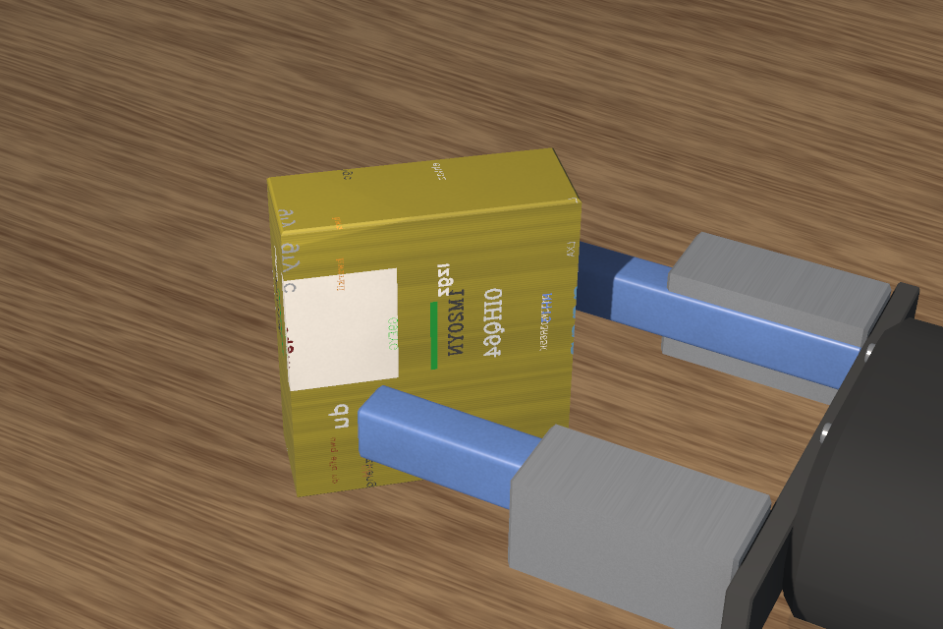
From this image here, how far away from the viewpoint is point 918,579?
363 mm

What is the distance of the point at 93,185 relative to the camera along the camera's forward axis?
79.20 inches

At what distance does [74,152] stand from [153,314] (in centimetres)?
27.1

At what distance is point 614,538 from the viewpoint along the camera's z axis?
1.234 feet

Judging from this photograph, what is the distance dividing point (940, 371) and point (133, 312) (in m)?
1.58

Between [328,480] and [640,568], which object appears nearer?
[640,568]

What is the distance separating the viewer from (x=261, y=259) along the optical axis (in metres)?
1.94

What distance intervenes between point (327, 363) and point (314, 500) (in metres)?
1.33

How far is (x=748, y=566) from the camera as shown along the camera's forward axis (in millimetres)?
365

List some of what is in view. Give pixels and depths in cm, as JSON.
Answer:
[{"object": "box", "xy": [421, 300], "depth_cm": 43.0}]

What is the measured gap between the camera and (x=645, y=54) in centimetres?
212.5

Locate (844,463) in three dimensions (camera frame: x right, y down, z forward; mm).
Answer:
(81, 32, 372)

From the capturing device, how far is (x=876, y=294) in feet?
1.45

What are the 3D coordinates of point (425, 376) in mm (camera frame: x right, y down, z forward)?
(-12, 16, 444)

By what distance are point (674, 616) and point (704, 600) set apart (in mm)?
10

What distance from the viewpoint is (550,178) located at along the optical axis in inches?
16.97

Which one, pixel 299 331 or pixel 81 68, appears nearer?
pixel 299 331

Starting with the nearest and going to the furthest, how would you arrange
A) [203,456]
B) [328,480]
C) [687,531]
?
[687,531] < [328,480] < [203,456]
